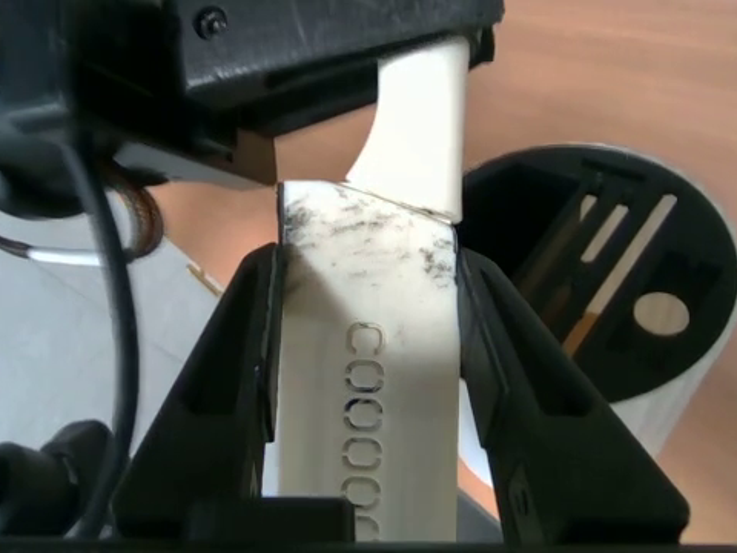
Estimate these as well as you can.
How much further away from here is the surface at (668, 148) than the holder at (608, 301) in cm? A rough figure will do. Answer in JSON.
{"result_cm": 28}
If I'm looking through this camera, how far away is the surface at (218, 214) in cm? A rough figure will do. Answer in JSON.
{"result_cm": 65}
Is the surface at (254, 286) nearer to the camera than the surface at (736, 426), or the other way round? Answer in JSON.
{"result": "surface at (254, 286)"}
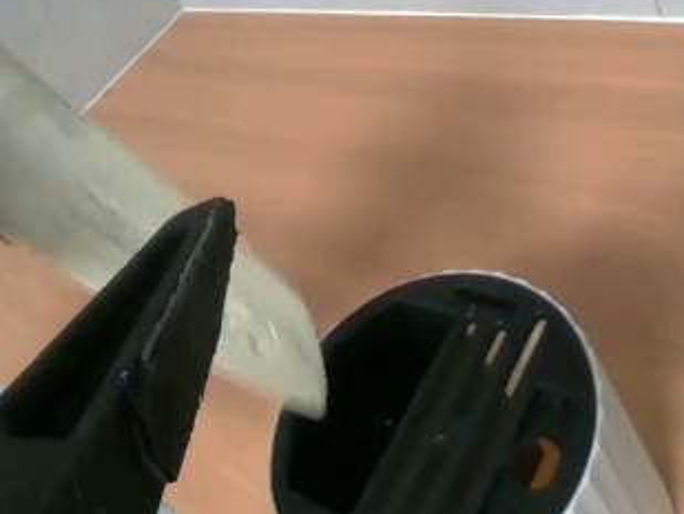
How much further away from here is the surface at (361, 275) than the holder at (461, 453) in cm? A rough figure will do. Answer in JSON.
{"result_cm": 38}
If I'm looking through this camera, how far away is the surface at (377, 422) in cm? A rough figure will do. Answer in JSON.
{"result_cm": 34}
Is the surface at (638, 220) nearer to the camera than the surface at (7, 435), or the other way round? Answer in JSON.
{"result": "surface at (7, 435)"}
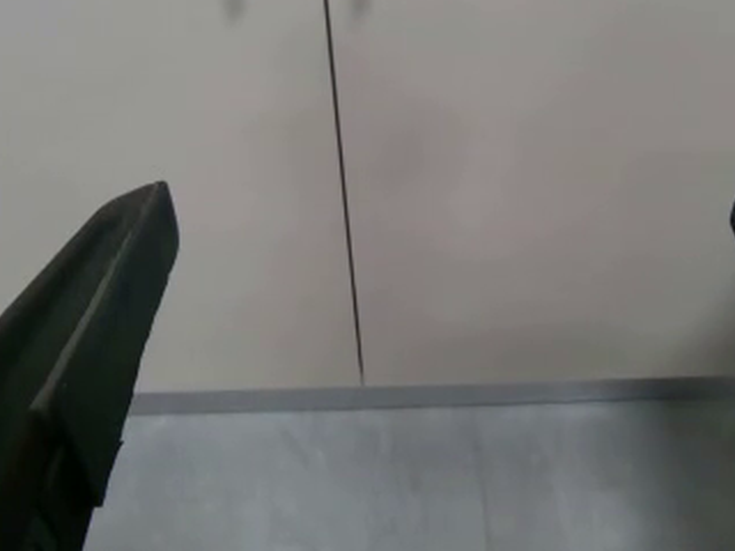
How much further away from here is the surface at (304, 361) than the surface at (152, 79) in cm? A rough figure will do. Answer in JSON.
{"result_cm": 24}
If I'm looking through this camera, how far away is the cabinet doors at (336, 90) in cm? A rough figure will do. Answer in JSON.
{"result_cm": 54}
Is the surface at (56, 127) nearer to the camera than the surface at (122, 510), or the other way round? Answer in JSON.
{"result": "surface at (56, 127)"}
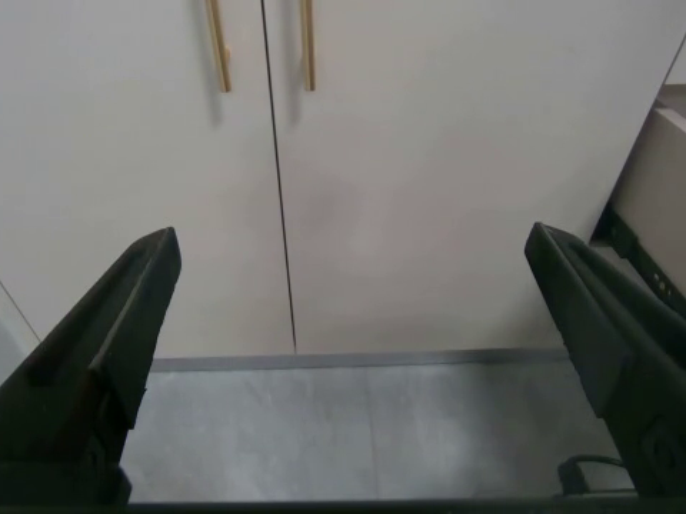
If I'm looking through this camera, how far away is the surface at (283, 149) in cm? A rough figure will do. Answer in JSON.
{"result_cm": 52}
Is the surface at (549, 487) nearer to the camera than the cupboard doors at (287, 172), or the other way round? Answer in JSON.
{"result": "cupboard doors at (287, 172)"}
